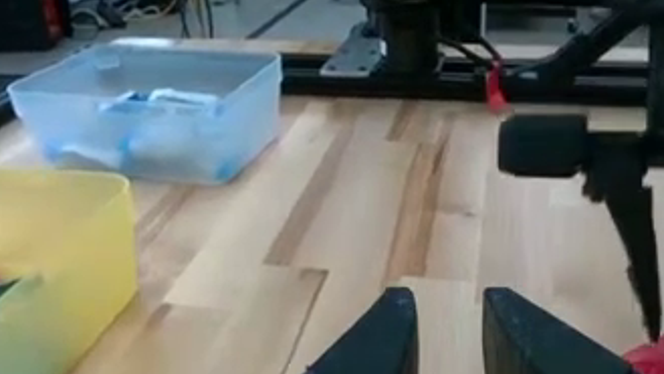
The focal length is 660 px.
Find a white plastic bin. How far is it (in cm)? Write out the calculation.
Position in the image: (190, 142)
Edge pixels: (12, 99), (277, 123)
Apparent size = sqrt((277 - 12)^2 + (123 - 99)^2) = 266 px
Actual size ≈ 20.0 cm
Depth = focal length * actual size / apparent size = 660 * 20.0 / 266 = 49.6 cm
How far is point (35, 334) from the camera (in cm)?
29.1
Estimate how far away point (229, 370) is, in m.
0.32
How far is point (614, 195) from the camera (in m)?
0.28
